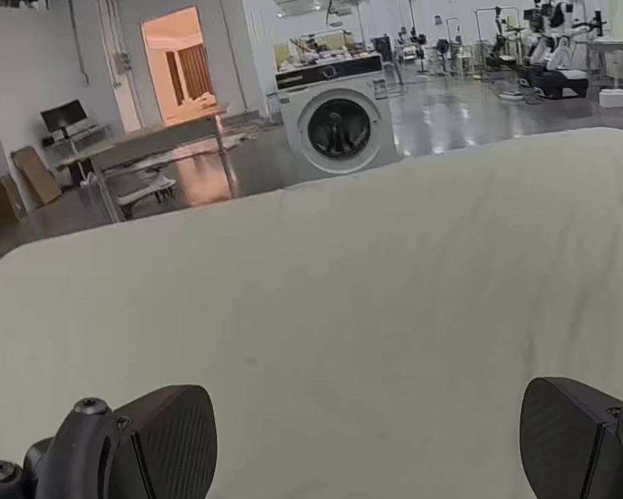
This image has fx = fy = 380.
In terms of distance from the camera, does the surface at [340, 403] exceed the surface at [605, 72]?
No.
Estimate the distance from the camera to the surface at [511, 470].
24 cm.
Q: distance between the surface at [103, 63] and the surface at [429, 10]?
614 cm.
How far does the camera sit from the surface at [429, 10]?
631 cm.
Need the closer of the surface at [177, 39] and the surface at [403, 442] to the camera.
The surface at [403, 442].
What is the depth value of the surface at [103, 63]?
539 cm.
